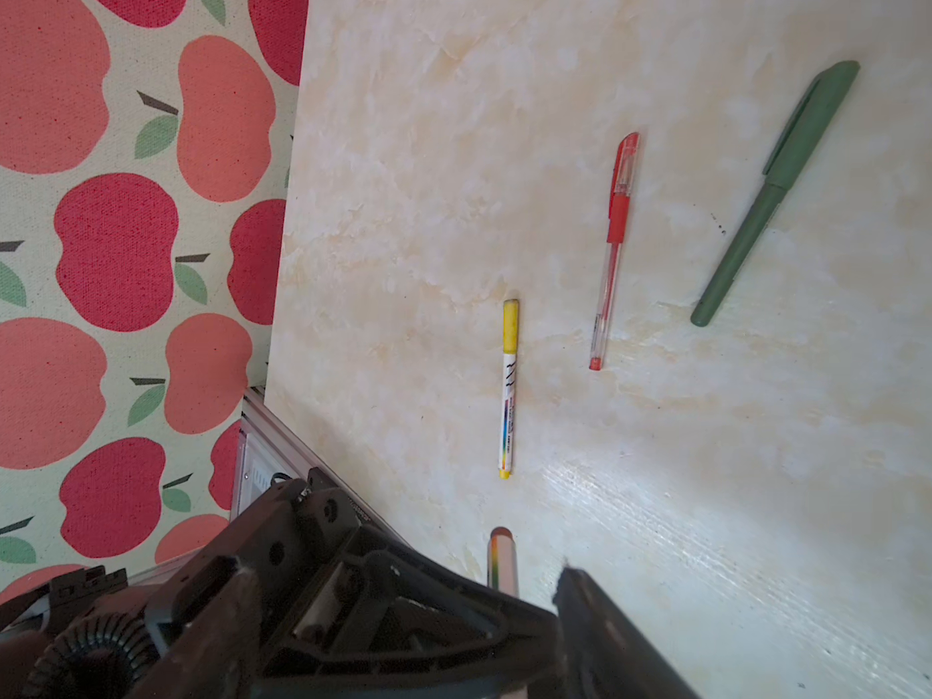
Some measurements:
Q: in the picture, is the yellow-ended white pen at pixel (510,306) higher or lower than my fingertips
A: higher
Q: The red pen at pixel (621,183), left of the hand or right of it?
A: right
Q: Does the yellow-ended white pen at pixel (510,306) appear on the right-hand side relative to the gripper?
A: yes
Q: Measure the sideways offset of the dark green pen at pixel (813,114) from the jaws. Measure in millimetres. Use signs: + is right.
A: +212
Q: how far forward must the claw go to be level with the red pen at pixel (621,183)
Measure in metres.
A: 0.255
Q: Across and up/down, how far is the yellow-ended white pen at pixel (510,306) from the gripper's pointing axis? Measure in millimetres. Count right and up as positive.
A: (+84, -50)
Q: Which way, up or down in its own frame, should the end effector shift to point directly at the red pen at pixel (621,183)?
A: up
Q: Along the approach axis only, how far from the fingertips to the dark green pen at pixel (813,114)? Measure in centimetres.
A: 19.8
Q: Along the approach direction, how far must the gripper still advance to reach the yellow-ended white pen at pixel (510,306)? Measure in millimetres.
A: 280
